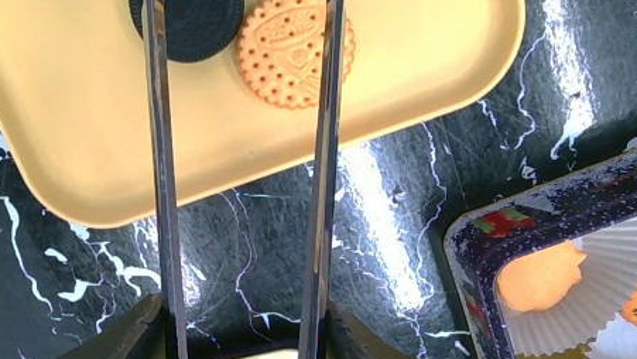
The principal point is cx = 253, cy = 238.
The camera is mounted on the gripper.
Question: Estimate the offset from the camera to the orange cookie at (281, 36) in cm, expressed along x right, y up, z backward.
Answer: (1.1, 8.1, -22.1)

